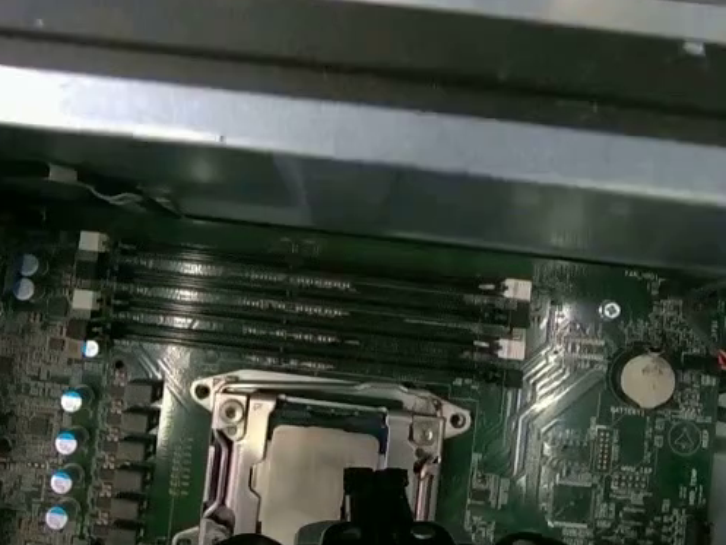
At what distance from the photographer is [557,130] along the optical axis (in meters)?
0.067

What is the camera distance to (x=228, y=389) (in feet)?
0.685

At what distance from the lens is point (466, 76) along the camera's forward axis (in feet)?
0.219

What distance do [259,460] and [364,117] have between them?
0.165m

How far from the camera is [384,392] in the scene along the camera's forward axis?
21.1cm

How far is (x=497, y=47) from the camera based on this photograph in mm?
67

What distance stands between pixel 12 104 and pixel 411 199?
0.102 meters

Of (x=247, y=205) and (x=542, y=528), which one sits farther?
(x=542, y=528)

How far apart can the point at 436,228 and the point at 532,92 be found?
0.406 feet

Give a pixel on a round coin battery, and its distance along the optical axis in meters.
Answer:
[644,379], 0.212 meters

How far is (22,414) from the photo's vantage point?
0.207m

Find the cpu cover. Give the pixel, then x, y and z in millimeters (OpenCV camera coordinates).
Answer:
(433,434), at (25, 58, 208)

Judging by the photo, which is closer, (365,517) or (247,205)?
(365,517)

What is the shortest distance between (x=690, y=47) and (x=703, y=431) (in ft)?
0.636

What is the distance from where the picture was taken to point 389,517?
0.122m

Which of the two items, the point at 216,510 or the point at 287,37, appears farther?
the point at 216,510

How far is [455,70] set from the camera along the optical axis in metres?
0.066

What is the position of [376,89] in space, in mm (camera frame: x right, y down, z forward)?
(1, -21, 67)

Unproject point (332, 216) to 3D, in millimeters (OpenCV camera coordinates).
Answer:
(-10, -18, 186)
